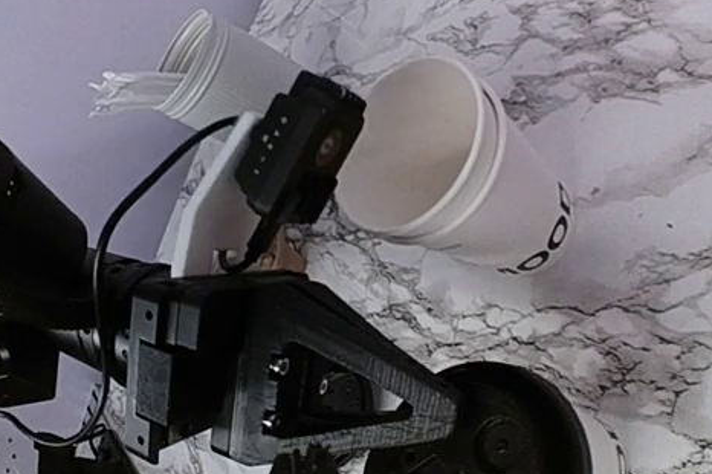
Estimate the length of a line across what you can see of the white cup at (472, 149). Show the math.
True size ≈ 7.5 cm
Edges: (440, 250), (492, 90)
Size in pixels = √((492 - 440)² + (250 - 90)²) = 168 px
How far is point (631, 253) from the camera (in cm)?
24.4
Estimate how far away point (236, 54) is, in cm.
44.6
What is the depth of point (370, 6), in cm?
53.2
